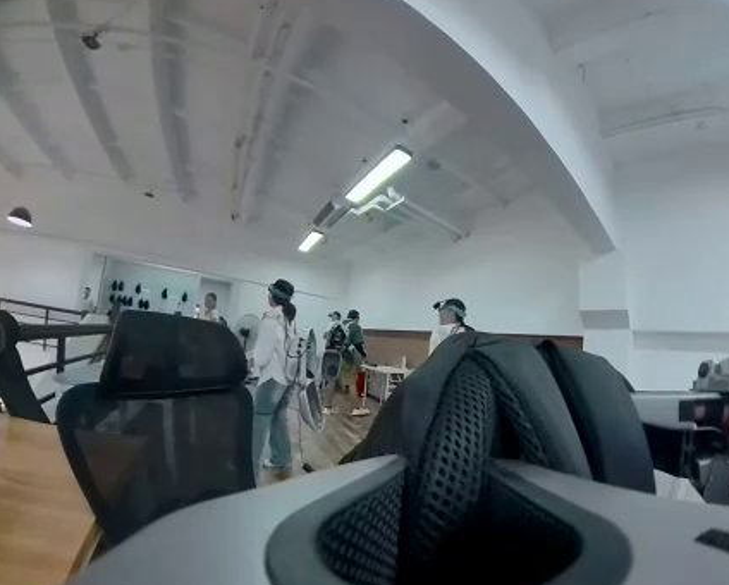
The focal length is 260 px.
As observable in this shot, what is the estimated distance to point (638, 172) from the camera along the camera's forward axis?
1.507m

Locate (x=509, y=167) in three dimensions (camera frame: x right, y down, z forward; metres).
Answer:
(1.532, -1.478, 2.520)

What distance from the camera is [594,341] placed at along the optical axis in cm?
165.1

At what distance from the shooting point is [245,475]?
0.653 meters

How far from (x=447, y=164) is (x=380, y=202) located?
3.110 ft

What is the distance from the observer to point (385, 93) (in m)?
2.336

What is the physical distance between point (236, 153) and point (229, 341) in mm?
3920

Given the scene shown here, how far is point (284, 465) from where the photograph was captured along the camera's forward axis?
2.039 m

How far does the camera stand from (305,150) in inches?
137.05

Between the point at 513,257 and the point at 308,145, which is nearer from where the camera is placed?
the point at 513,257

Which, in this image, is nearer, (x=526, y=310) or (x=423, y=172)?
(x=526, y=310)

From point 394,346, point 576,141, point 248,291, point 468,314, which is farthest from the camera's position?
point 248,291

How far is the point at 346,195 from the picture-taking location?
130.48 inches

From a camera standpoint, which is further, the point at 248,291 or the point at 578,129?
the point at 248,291

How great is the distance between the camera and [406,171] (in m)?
3.217

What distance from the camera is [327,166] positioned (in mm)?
3710

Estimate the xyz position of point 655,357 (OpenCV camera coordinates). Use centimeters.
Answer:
(235.5, 45.7, 121.9)

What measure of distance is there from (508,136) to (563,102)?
0.816 meters

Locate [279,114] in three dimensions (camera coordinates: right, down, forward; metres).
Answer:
(-1.073, -2.056, 2.874)

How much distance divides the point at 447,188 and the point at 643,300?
2.677 meters

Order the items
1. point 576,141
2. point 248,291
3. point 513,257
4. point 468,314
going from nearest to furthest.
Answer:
point 576,141 → point 513,257 → point 468,314 → point 248,291

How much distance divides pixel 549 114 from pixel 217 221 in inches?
250.94

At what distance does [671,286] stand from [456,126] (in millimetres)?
2450
